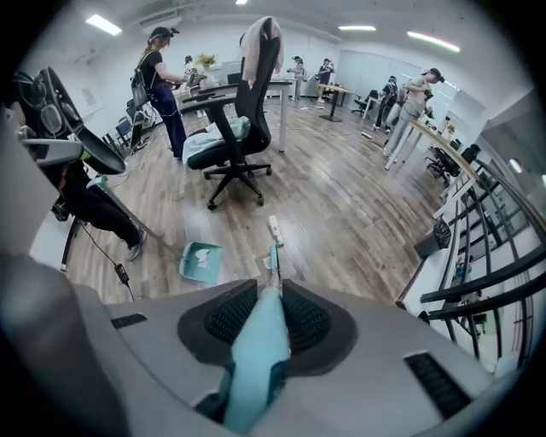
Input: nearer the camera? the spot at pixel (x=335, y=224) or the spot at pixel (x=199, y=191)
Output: The spot at pixel (x=335, y=224).
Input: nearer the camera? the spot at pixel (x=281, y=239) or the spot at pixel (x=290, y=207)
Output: The spot at pixel (x=281, y=239).
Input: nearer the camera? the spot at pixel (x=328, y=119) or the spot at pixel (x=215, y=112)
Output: The spot at pixel (x=215, y=112).
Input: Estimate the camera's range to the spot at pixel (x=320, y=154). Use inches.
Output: 57.3 inches.
